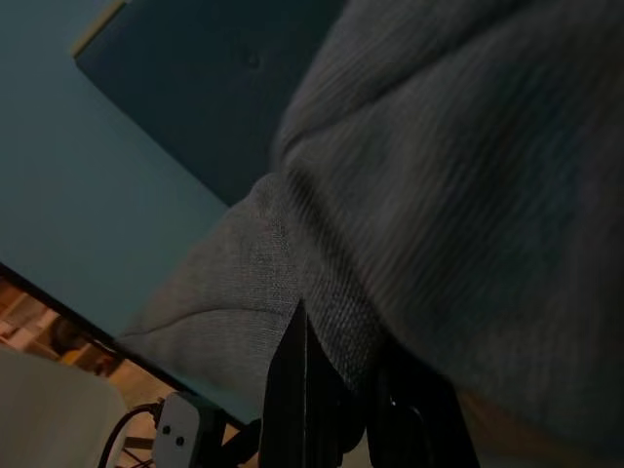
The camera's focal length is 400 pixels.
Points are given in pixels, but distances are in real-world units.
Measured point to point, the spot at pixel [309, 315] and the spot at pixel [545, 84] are 2.1 inches apart.
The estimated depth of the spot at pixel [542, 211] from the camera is 2.7 inches.
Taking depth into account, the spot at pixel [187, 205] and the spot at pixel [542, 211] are 32.9 inches apart.
